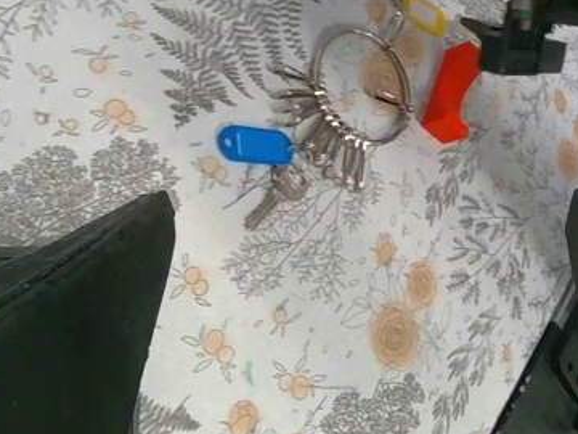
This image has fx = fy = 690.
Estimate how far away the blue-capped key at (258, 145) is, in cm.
42.0
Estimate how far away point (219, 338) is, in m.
0.365
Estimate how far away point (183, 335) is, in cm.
35.4
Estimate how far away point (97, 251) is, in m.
0.108
